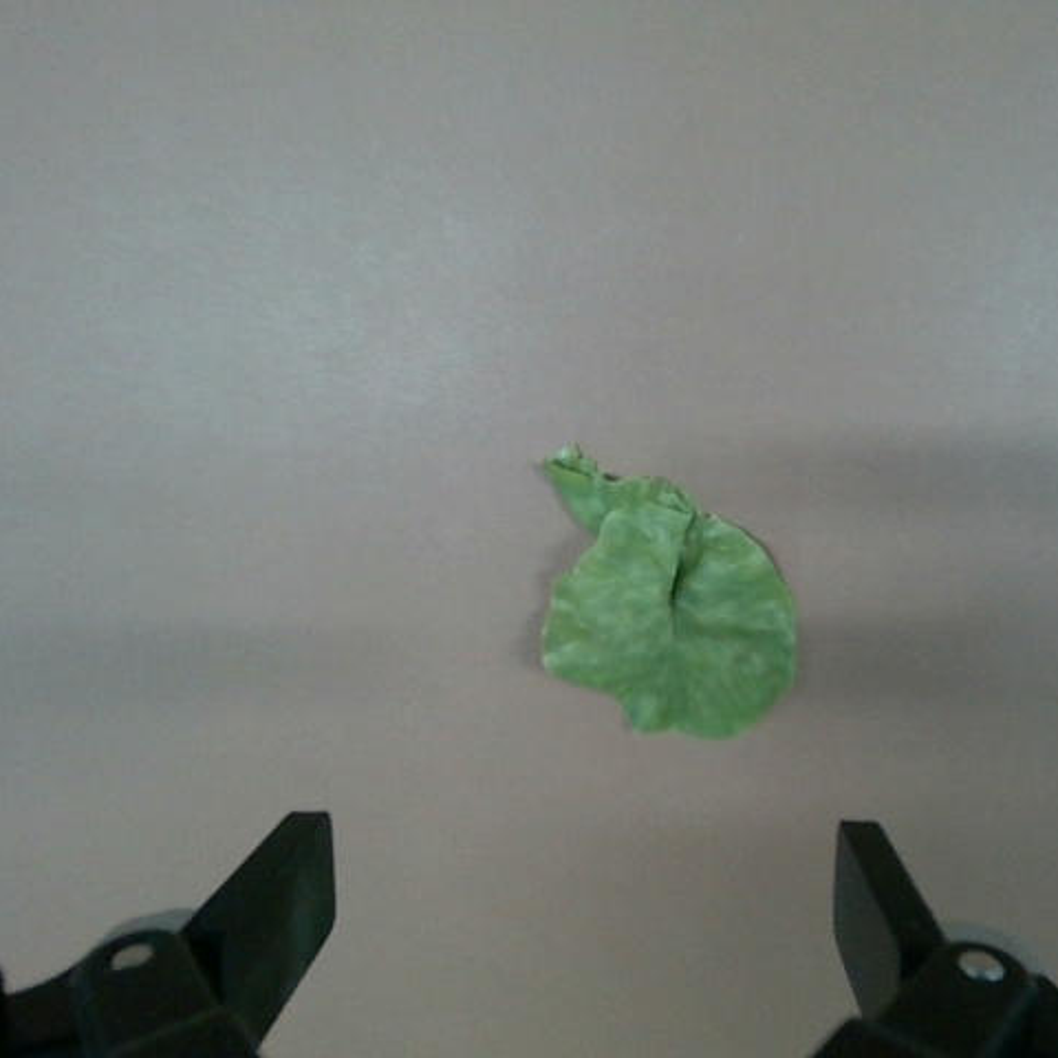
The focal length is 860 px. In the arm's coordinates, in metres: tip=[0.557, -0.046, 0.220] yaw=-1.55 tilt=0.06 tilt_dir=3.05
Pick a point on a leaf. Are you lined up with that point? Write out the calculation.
Leaf: pixel (668, 618)
Where the gripper would land: (618, 613)
Offset right in the image ≈ 0.022 m
Offset up in the image ≈ -0.002 m
Image right, in the arm's axes = (cos(yaw), sin(yaw)) = (cos(-1.55), sin(-1.55)) = (0.021, -1.000)
Image up, in the arm's axes = (-sin(yaw), cos(yaw)) = (1.000, 0.021)
Move = offset right * image right + offset up * image up = 0.022 * (0.021, -1.000) + (-0.002) * (1.000, 0.021) = (-0.002, -0.022) m
Target = tip + move = (0.557, -0.046) + (-0.002, -0.022) = (0.555, -0.068) m
Distance to move = sqrt((-0.002)^2 + (-0.022)^2) = 0.022 m
Lined up (within 0.02 m)? 0.022 >= 0.02, so no
